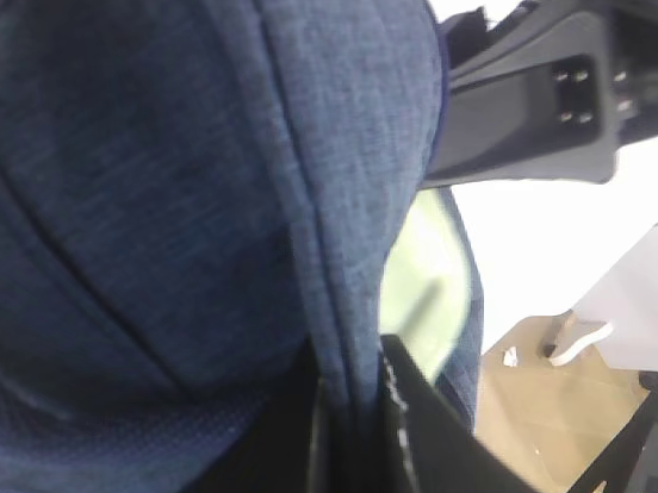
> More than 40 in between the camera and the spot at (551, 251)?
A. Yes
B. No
B.
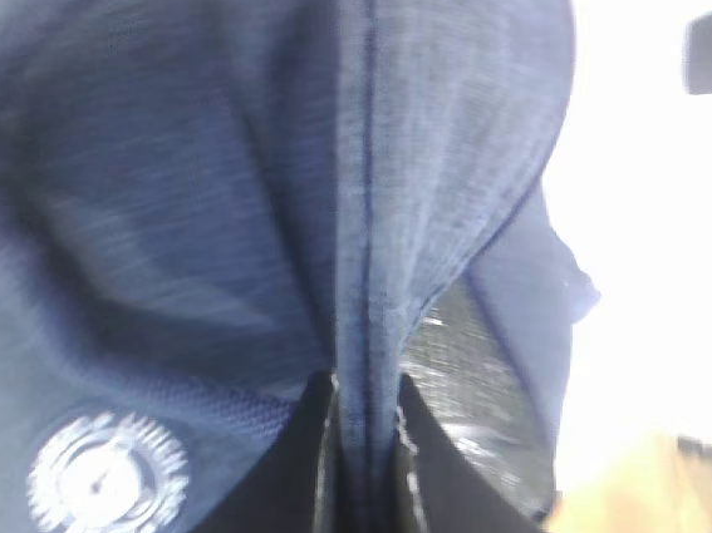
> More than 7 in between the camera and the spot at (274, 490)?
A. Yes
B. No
B.
